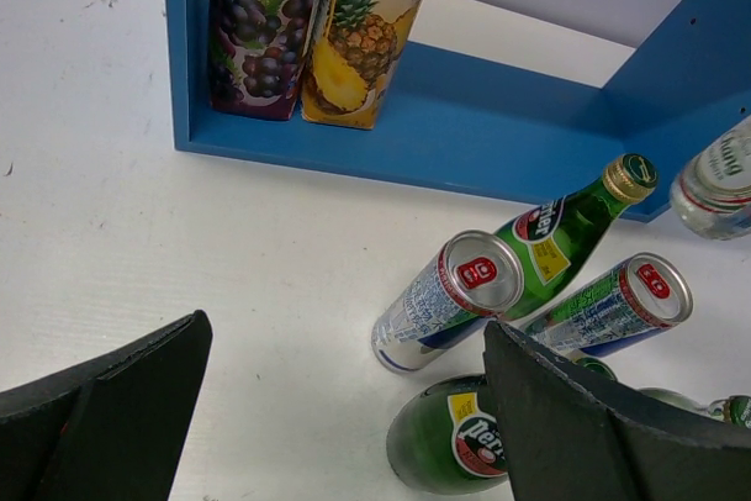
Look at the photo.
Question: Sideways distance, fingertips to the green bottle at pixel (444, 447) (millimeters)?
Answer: Just about 49 mm to the right.

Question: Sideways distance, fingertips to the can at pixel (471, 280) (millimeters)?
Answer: Just about 65 mm to the right.

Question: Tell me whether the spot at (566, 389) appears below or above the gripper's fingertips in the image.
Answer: In the image, the spot at (566, 389) is below the gripper's fingertips.

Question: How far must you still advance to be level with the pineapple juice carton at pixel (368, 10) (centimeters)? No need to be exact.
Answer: 28 cm in the pointing direction.

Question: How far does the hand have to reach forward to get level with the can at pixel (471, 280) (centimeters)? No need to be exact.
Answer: Still 9 cm.

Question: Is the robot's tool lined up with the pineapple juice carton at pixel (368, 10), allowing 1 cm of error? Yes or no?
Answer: no

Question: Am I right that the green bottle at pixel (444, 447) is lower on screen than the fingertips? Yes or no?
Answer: Yes.

